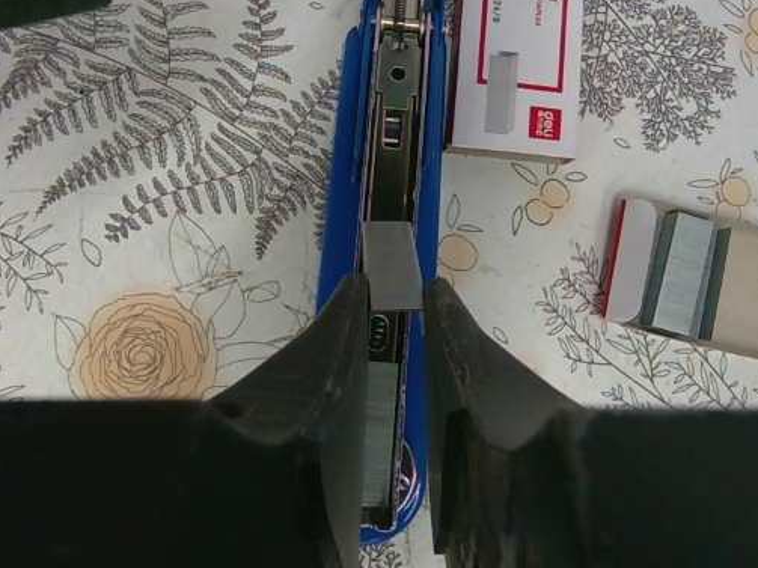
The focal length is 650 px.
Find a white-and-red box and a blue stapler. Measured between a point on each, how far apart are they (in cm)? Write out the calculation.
White-and-red box: pixel (516, 86), depth ≈ 19.8 cm
Blue stapler: pixel (388, 142), depth ≈ 17.5 cm
Offset across the image ≈ 4.3 cm
Depth offset = 19.8 - 17.5 = 2.3 cm
Distance = √(offset across the image² + depth offset²) = √(4.3² + 2.3²) = 4.9 cm
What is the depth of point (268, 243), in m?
0.198
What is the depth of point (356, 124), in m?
0.188
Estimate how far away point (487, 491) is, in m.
0.048
